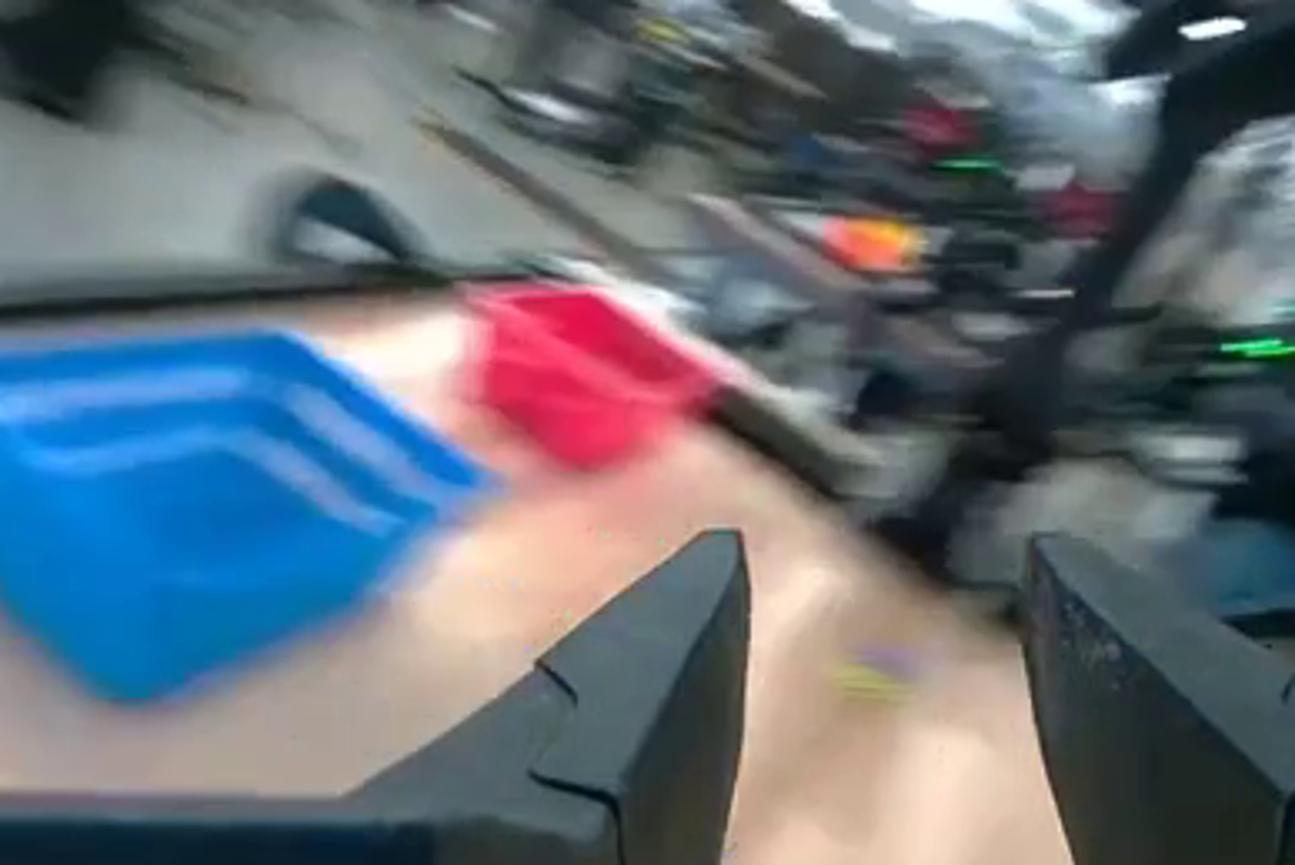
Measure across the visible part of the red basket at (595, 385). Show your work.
Physical span ≈ 13.2 cm
Edge pixels: (476, 307), (662, 431)
Span in the image = sqrt((662 - 476)^2 + (431 - 307)^2) = 224 px
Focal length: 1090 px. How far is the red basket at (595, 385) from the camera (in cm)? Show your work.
Depth = focal length * physical span / span in the image = 1090 * 13.2 / 224 = 64.2 cm
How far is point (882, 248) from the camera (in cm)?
201.2
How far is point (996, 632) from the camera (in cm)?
74.7
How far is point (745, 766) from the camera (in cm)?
45.2
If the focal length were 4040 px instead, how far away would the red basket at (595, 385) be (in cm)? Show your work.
Depth = focal length * physical span / span in the image = 4040 * 13.2 / 224 = 238.1 cm
